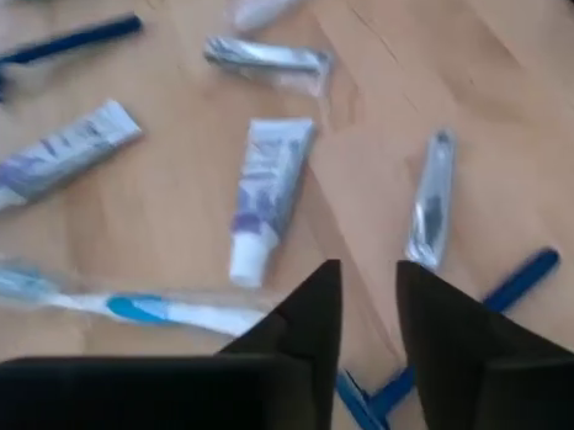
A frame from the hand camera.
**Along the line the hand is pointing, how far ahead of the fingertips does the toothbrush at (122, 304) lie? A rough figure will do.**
Roughly 7 cm.

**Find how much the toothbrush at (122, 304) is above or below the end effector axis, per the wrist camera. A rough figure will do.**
5 cm down.

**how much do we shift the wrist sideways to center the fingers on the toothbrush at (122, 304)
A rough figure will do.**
11 cm to the left.

